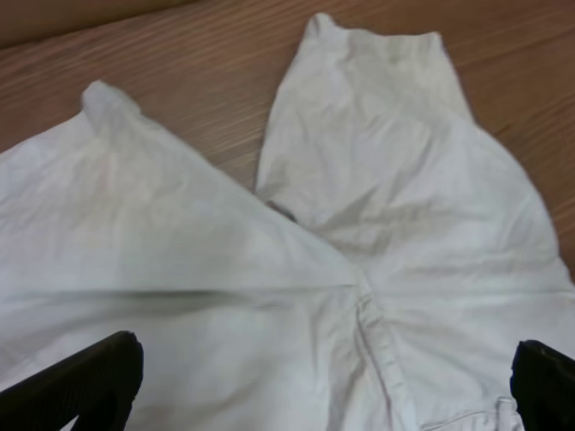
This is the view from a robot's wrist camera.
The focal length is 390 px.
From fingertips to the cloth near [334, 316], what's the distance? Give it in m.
0.299 m.
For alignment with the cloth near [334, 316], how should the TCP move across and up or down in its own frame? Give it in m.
Right: 0.006 m, then down: 0.187 m.
